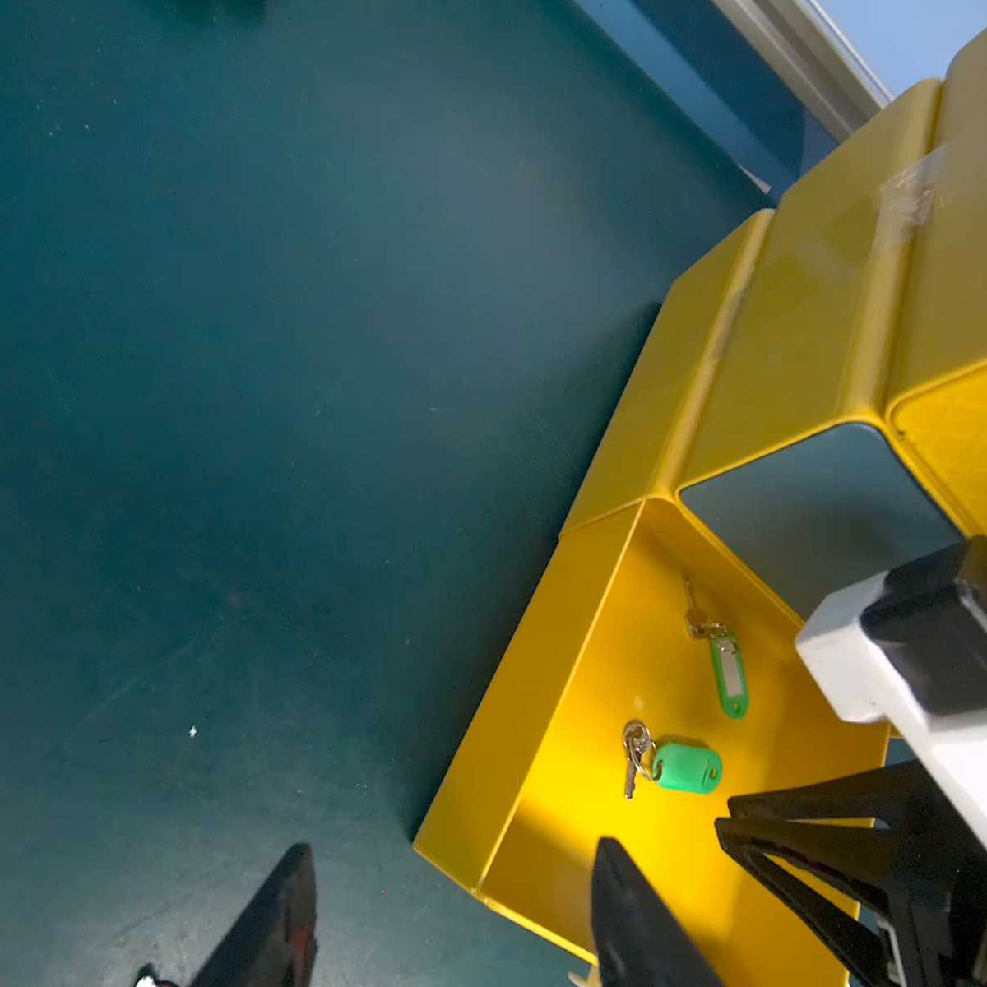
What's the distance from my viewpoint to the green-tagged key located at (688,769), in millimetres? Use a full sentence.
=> The green-tagged key located at (688,769) lies at roughly 271 millimetres from the camera.
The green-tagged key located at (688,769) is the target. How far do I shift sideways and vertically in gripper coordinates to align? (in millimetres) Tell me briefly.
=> Move the gripper 114 millimetres right and 136 millimetres down.
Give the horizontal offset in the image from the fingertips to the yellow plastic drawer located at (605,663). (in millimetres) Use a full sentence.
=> Seen from the wrist camera, the yellow plastic drawer located at (605,663) is offset from the fingertips by 74 millimetres right.
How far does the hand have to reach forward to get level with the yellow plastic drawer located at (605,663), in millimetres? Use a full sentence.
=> The yellow plastic drawer located at (605,663) lies ahead of the gripper tips, along the gripper axis, by 152 millimetres.
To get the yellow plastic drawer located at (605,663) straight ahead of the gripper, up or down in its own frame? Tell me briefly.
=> Shift down.
